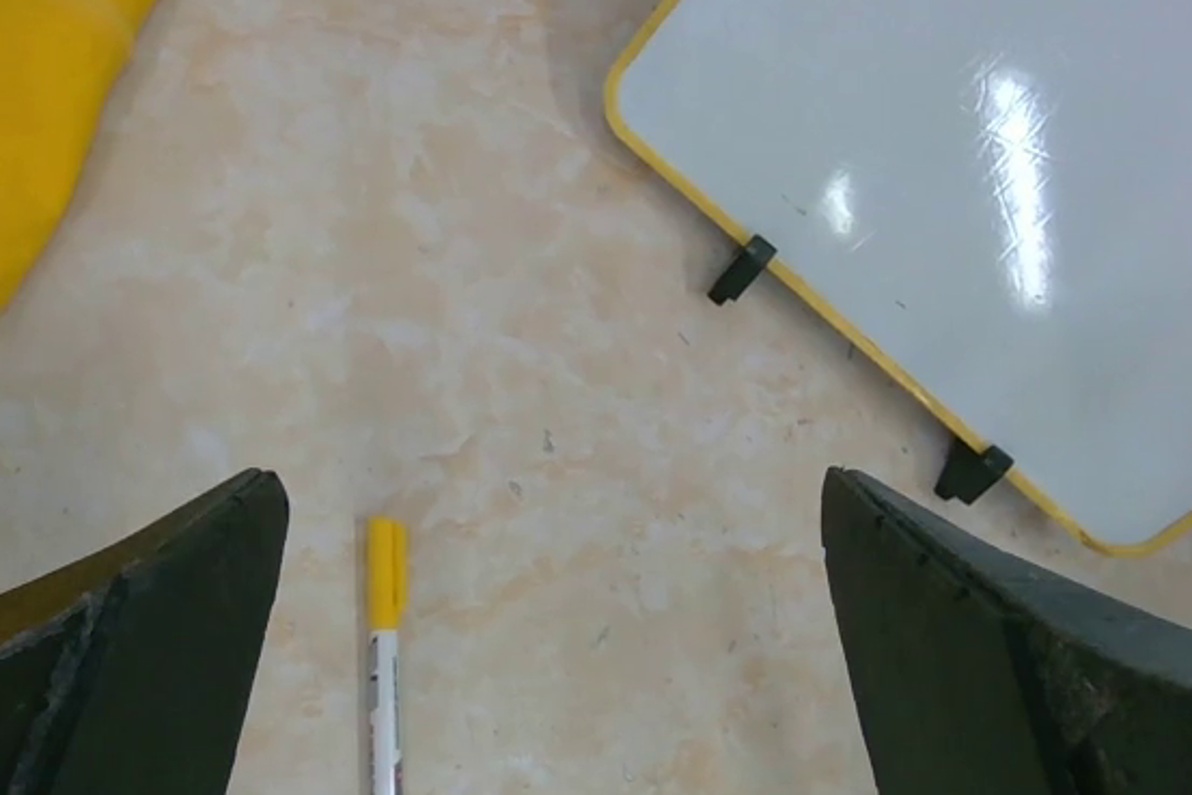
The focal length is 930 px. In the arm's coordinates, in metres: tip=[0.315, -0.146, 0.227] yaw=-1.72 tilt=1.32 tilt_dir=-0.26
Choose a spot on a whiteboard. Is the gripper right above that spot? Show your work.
Whiteboard: pixel (1046, 82)
Where the gripper would land: (320, 657)
Offset right in the image ≈ 0.254 m
Offset up in the image ≈ 0.228 m
Image right, in the arm's axes = (cos(yaw), sin(yaw)) = (cos(-1.72), sin(-1.72)) = (-0.149, -0.989)
Image up, in the arm's axes = (-sin(yaw), cos(yaw)) = (0.989, -0.149)
Move = offset right × image right + offset up × image up = 0.254 × (-0.149, -0.989) + 0.228 × (0.989, -0.149) = (0.188, -0.285) m
Goal = tip + move = (0.315, -0.146) + (0.188, -0.285) = (0.503, -0.431) m
Length of the move = √(0.188² + (-0.285)²) = 0.341 m
Lined up (within 0.02 m)? 0.341 ≥ 0.02, so no
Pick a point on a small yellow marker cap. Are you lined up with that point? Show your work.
Small yellow marker cap: pixel (384, 528)
Where the gripper would land: (320, 657)
Offset right in the image ≈ 0.017 m
Offset up in the image ≈ 0.045 m
Image right, in the arm's axes = (cos(yaw), sin(yaw)) = (cos(-1.72), sin(-1.72)) = (-0.149, -0.989)
Image up, in the arm's axes = (-sin(yaw), cos(yaw)) = (0.989, -0.149)
Move = offset right × image right + offset up × image up = 0.017 × (-0.149, -0.989) + 0.045 × (0.989, -0.149) = (0.042, -0.024) m
Goal = tip + move = (0.315, -0.146) + (0.042, -0.024) = (0.357, -0.170) m
Length of the move = √(0.042² + (-0.024)²) = 0.048 m
Lined up (within 0.02 m)? 0.048 ≥ 0.02, so no
